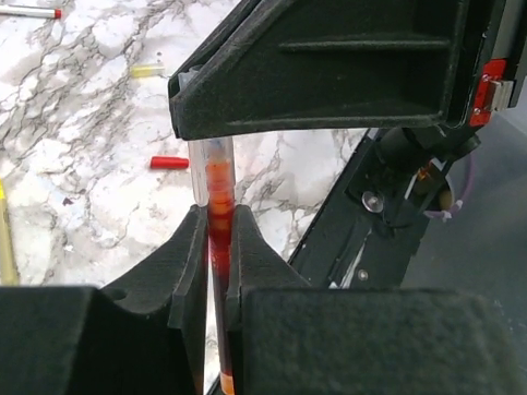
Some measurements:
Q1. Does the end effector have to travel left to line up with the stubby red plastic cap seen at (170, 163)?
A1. yes

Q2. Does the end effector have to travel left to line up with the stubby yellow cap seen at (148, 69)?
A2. yes

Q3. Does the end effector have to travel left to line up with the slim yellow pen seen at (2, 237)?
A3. yes

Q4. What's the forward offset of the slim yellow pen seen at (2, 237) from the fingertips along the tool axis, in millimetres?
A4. 101 mm

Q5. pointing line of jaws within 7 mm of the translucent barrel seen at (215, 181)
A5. no

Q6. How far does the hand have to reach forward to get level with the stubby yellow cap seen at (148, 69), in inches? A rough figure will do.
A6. 13 in

